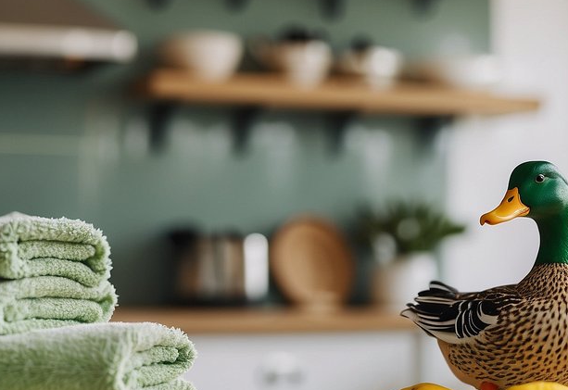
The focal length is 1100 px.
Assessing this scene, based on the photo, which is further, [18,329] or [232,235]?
[232,235]

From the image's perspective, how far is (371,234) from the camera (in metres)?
3.62

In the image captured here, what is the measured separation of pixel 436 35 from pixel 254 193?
864 millimetres

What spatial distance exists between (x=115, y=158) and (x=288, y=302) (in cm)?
72

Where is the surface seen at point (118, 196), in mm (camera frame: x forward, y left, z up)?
(3484, 522, -6)

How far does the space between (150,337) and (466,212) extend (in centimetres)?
317

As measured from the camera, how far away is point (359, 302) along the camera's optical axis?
12.1 ft

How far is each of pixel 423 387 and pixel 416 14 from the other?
10.2 ft

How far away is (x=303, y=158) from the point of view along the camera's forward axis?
3.69m

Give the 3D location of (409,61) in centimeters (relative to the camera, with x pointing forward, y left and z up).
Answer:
(377, -42, 45)

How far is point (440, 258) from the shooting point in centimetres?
380

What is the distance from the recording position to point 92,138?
11.3 feet

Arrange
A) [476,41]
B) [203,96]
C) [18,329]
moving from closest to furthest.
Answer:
[18,329], [203,96], [476,41]

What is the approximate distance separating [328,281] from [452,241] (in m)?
0.49

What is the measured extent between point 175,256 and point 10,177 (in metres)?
0.56

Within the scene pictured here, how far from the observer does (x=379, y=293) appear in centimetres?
358

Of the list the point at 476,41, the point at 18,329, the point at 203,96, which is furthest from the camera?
the point at 476,41

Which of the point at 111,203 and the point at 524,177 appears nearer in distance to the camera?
the point at 524,177

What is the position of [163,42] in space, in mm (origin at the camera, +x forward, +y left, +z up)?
(3443, 371, 470)

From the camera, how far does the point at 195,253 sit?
3.34m

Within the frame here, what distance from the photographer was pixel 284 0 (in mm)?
3688

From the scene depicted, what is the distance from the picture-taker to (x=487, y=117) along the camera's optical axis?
3.87 metres
